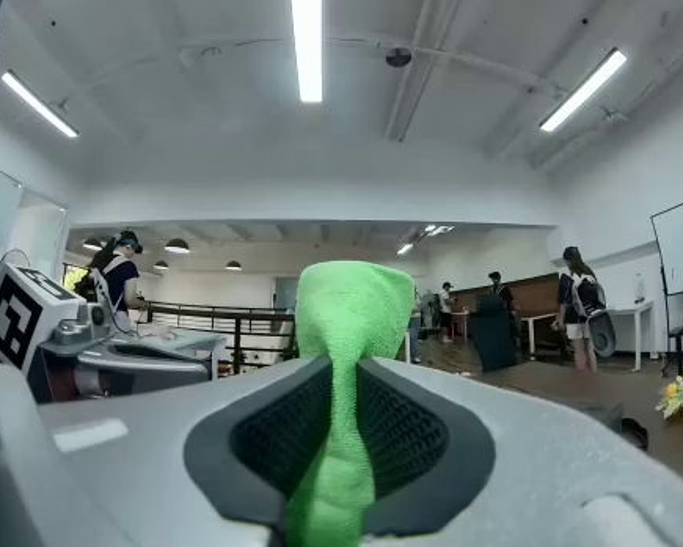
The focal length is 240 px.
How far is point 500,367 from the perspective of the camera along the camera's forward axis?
151.2 cm

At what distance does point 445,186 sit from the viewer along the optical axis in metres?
2.889

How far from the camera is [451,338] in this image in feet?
18.864

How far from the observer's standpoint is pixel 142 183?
105.19 inches

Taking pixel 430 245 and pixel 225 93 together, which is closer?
pixel 225 93

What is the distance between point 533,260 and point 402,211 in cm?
299.9

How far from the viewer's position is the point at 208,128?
2.790 meters

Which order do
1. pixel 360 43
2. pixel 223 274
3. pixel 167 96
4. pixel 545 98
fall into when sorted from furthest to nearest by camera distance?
1. pixel 223 274
2. pixel 167 96
3. pixel 545 98
4. pixel 360 43

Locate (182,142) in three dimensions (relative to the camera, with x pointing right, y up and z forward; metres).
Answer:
(-2.317, 1.820, 2.731)

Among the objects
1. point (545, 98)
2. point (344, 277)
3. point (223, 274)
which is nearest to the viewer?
point (344, 277)

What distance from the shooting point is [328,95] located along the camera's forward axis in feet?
7.592

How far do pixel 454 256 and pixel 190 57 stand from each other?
636.5cm

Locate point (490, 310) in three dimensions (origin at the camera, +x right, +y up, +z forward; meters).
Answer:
(1.142, -0.309, 1.657)

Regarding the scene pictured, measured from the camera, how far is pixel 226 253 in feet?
17.904

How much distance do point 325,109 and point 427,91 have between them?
1.264 m

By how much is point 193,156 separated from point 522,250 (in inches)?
230.75

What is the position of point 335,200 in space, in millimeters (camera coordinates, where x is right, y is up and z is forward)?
(-79, 884, 2779)

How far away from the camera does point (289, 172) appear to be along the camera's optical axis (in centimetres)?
277.7

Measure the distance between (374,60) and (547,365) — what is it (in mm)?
2834

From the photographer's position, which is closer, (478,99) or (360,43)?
(360,43)

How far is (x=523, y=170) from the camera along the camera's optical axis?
3.008m

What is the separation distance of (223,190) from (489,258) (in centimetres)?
544.3

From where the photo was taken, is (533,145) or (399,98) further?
(533,145)
